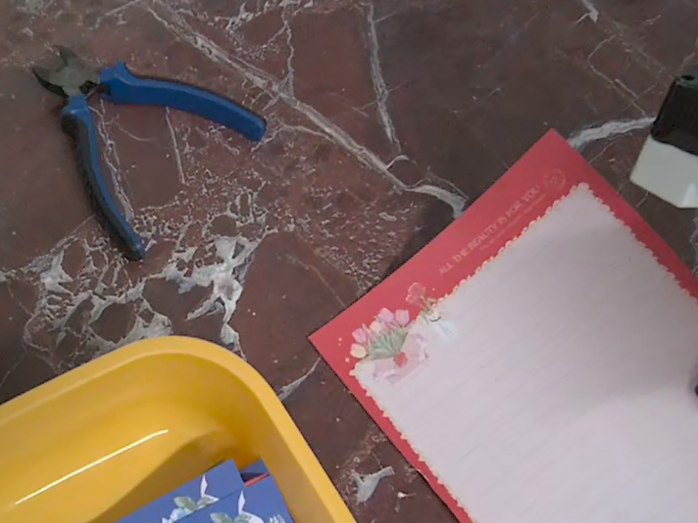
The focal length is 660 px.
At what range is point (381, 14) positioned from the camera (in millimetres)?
508

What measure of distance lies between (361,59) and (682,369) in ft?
0.85

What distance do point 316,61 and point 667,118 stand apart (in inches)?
8.80

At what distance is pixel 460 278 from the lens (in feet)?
1.39

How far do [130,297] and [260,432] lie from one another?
0.395 ft

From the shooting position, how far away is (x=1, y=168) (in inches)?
14.74

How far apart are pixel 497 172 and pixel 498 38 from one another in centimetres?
10.8

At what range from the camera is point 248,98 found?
447mm

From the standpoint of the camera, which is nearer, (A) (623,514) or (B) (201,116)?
(A) (623,514)

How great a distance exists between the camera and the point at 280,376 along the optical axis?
1.202 ft

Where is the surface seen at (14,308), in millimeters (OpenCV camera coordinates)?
(-188, 24, 339)

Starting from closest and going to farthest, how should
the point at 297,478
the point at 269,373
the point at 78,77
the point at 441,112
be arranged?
the point at 297,478 → the point at 269,373 → the point at 78,77 → the point at 441,112

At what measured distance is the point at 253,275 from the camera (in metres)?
0.39

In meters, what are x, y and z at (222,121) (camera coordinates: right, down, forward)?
(-0.083, -0.084, 0.427)

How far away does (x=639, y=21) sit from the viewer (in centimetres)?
56.0

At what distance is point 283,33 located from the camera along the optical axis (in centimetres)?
48.0

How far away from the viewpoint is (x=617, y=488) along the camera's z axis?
15.31 inches

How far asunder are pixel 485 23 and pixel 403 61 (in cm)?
7.1

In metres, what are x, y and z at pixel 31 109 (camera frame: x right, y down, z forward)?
(-0.205, -0.096, 0.399)

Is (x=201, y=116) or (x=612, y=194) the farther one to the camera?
(x=612, y=194)

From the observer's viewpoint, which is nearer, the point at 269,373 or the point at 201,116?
the point at 269,373

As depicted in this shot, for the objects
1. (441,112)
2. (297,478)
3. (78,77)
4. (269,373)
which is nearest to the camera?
(297,478)

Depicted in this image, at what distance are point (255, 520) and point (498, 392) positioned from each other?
0.16 metres
